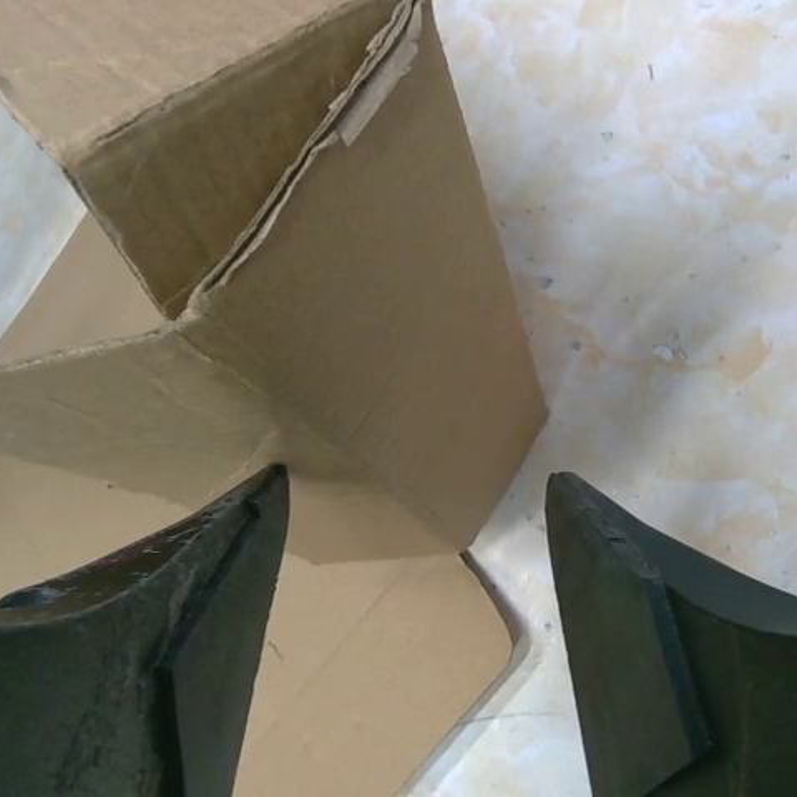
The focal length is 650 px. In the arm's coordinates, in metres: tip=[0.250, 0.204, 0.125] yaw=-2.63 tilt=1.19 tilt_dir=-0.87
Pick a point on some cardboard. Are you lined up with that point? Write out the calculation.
Cardboard: at (269, 156)
Spot straight below the gripper: (537, 531)
Offset right in the image ≈ 0.008 m (measured parallel to the ground, though from here the point appears left of the landing spot)
Offset up in the image ≈ 0.040 m
Image right, in the arm's axes = (cos(yaw), sin(yaw)) = (cos(-2.63), sin(-2.63)) = (-0.872, -0.490)
Image up, in the arm's axes = (-sin(yaw), cos(yaw)) = (0.490, -0.872)
Move = offset right × image right + offset up × image up = 0.008 × (-0.872, -0.490) + 0.040 × (0.490, -0.872) = (0.013, -0.039) m
New position = tip + move = (0.250, 0.204) + (0.013, -0.039) = (0.263, 0.165) m
Distance to move = √(0.013² + (-0.039)²) = 0.041 m
Lined up (within 0.02 m)? 0.041 ≥ 0.02, so no
